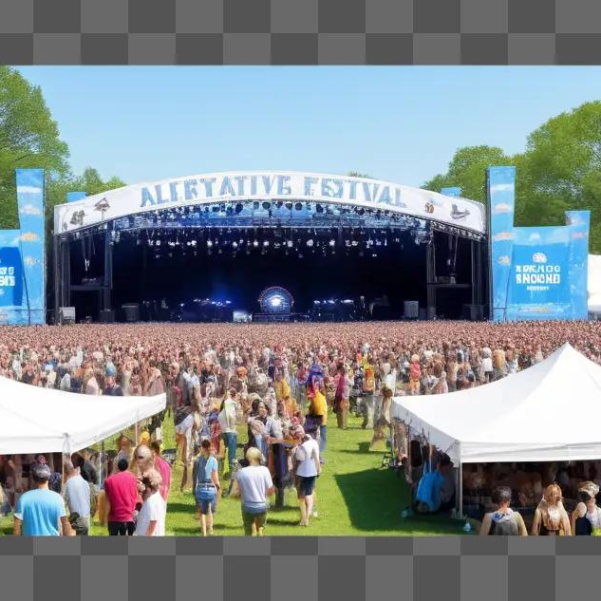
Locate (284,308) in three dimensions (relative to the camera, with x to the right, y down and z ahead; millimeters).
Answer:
(-713, 333, 42790)

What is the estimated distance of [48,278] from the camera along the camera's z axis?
1378 inches

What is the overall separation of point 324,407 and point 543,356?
24.5ft

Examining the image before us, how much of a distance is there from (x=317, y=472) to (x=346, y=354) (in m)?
10.6

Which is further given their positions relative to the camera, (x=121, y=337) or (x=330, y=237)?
(x=330, y=237)

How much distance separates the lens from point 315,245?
39921 millimetres

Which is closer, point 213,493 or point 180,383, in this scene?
point 213,493

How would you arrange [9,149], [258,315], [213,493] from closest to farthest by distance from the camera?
[213,493] → [258,315] → [9,149]

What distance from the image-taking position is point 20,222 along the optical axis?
109 ft

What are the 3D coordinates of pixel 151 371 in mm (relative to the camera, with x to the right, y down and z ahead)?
(-2502, 1194, 16278)

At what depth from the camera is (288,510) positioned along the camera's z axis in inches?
414

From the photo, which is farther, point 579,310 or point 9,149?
point 9,149

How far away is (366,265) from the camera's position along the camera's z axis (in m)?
42.3

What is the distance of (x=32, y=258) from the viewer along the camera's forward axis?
109ft

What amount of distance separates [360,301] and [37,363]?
25838 mm

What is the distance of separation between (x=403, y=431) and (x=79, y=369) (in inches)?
267

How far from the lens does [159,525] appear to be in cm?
725

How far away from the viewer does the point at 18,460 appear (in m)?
10.0

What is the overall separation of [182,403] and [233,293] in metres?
28.1

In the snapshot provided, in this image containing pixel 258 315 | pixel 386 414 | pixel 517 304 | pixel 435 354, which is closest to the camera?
pixel 386 414

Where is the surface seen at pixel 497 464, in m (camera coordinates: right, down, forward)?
(2.10, 1.76, 10.48)

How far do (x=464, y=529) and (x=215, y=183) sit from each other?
24057 millimetres

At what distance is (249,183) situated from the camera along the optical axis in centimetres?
3265
